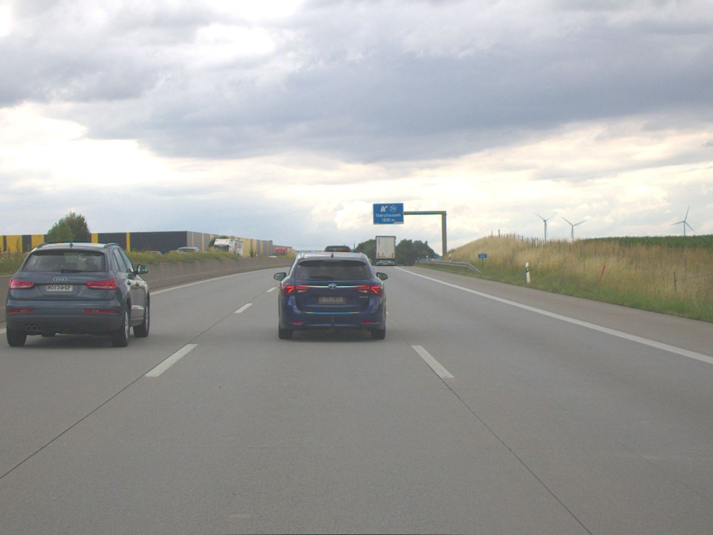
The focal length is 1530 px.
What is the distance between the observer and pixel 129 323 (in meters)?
22.0

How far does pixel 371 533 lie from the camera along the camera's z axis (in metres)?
8.12

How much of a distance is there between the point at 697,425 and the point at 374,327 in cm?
991

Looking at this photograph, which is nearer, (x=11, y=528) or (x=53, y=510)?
(x=11, y=528)

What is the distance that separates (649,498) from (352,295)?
13.6 meters

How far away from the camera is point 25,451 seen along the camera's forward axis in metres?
11.2

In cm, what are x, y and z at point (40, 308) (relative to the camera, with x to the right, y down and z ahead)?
(-418, 53, 2016)

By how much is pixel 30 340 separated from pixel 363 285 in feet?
16.6

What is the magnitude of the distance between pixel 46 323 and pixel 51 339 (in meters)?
0.58

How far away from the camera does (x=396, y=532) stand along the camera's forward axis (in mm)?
8196

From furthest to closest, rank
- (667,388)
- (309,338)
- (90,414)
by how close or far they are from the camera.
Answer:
1. (309,338)
2. (667,388)
3. (90,414)

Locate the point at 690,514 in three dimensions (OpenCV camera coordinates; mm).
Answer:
(1922, 1413, 8839)

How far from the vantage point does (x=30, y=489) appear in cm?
950

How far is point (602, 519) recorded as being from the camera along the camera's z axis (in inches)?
337

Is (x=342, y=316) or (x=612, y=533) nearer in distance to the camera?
(x=612, y=533)

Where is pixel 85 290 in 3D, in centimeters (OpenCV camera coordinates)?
(-362, 31, 2035)

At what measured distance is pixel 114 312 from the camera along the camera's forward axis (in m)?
20.5

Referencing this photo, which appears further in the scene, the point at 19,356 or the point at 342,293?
the point at 342,293

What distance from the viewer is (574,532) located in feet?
27.2

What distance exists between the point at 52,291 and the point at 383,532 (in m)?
12.9

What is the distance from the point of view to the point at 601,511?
8885 mm

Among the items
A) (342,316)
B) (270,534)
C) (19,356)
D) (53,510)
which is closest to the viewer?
(270,534)

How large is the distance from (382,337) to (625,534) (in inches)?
679
